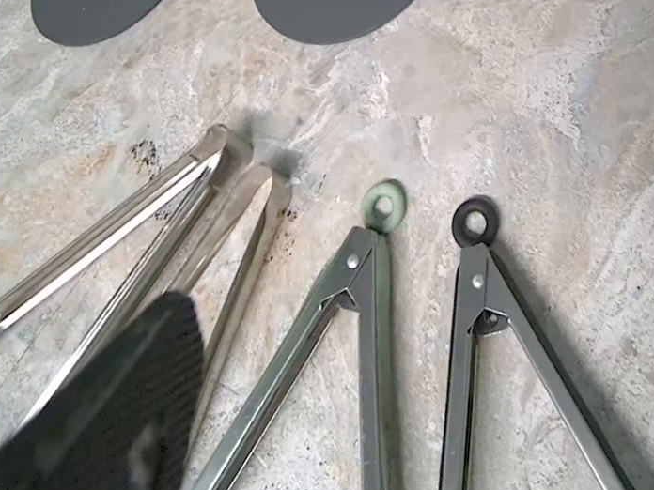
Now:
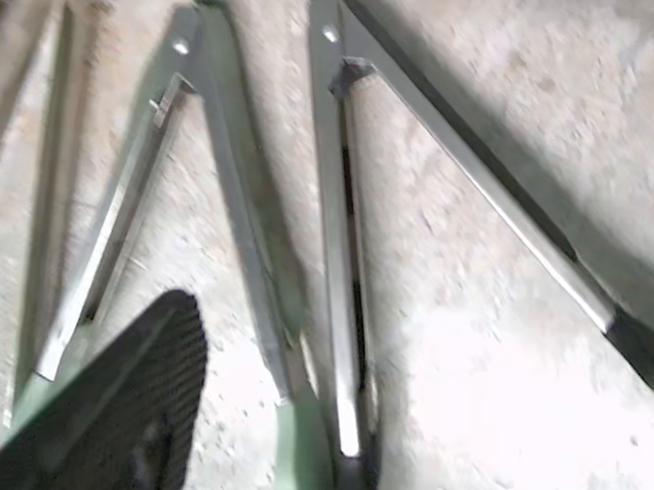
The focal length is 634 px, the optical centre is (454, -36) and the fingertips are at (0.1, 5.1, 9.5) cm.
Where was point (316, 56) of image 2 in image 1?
[460, 300]
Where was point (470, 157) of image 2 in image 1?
[581, 430]
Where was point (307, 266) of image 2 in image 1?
out of view
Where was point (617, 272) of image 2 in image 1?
out of view
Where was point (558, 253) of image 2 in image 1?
out of view
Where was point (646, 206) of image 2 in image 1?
out of view
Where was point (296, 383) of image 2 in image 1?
out of view
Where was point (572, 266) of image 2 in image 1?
out of view
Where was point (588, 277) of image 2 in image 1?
out of view
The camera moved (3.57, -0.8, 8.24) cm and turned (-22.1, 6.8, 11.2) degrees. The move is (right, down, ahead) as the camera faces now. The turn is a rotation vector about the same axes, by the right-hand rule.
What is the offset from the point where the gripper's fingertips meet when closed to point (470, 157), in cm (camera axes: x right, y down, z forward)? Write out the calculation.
Match in image 1: (581, 430)
Lens distortion: small
Without the rotation = (581, 430) rotated by (22.1, -6.8, -11.2) degrees = (540, 101)
Parallax in x = 540 - 470 = 70 px
Pixels from centre = 540 - 454 = 86 px
Depth = (focal length × move right - pixels from centre × move ahead) / parallax = (634 × 3.57 - 86 × 8.24) / 70 = (2263.38 - 708.64) / 70 = 1554.74 / 70 = 22.2 cm
Right of the camera ≈ 0.6 cm
Down from the camera ≈ 6.3 cm
From the fingertips = (right, down, depth) - fingertips = (0.6, 6.3, 22.2) - (0.1, 5.1, 9.5) = (0.5, 1.2, 12.7) cm
Is that point where the fingertips would close? no
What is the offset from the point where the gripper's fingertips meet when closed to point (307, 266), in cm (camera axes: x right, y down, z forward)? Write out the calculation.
Match in image 1: out of view, so can't triangulate
Depth ≈ 24.5 cm
Right of the camera ≈ -5.7 cm
Down from the camera ≈ 10.9 cm
From the fingertips = (right, down, depth) - fingertips = (-5.7, 10.9, 24.5) - (0.1, 5.1, 9.5) = (-5.8, 5.8, 15.0) cm
Is that point where the fingertips would close? no
